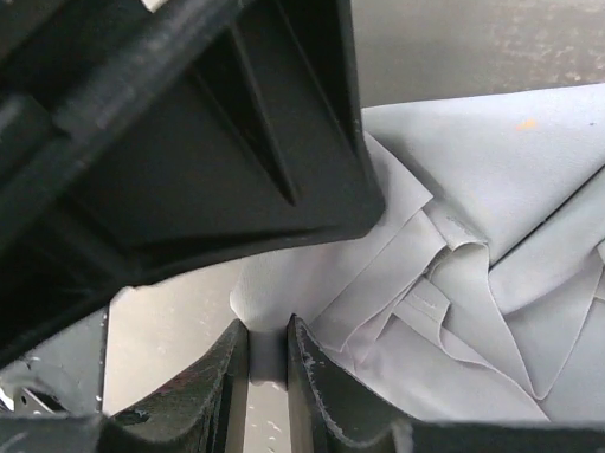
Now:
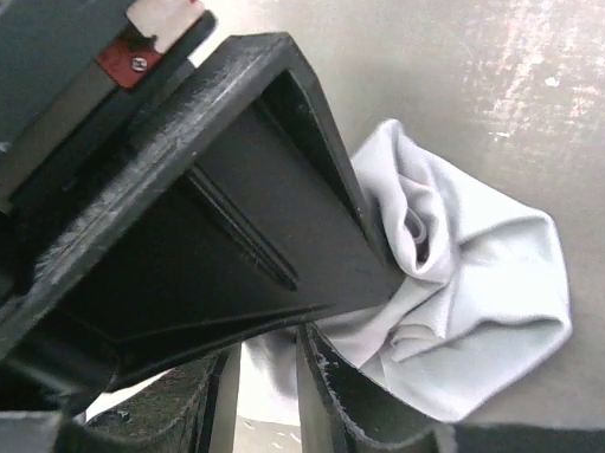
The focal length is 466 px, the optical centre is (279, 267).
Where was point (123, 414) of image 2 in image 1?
on the gripper
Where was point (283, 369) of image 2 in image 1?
hidden
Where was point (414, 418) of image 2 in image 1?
on the gripper
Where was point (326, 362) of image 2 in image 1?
on the gripper
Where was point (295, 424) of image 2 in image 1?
out of view
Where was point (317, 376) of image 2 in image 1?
on the gripper
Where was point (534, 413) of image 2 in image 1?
out of view
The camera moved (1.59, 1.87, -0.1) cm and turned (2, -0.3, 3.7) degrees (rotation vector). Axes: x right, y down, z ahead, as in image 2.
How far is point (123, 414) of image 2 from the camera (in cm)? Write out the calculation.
In image 1: it moves with the camera, so can't triangulate
Depth by eye ≈ 7.6 cm
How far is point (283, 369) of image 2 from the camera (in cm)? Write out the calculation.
In image 1: hidden, so can't triangulate
Depth by eye ≈ 16.9 cm
